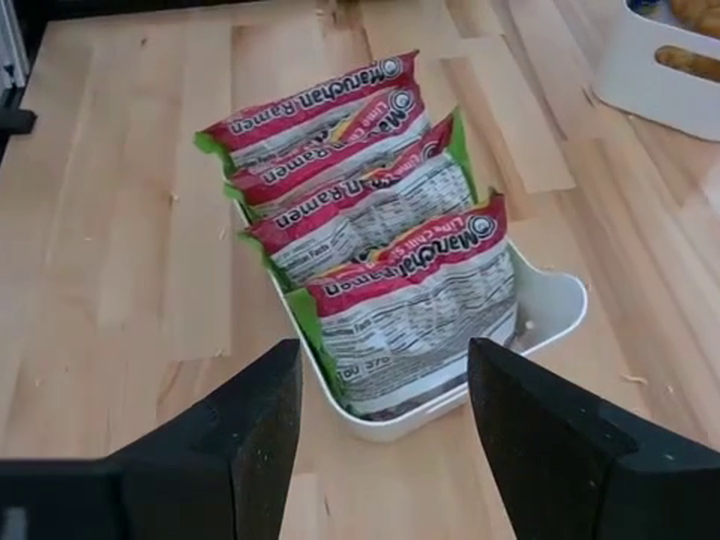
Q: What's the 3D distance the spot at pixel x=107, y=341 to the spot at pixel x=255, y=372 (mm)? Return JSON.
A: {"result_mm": 275}
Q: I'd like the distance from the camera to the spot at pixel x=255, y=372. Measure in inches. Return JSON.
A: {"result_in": 3.3}
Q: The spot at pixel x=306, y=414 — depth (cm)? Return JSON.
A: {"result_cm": 29.0}
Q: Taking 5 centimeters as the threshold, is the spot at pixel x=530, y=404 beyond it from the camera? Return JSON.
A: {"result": true}
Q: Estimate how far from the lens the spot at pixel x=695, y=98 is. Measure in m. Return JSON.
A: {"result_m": 0.402}
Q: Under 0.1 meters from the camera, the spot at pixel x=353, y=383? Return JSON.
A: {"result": false}
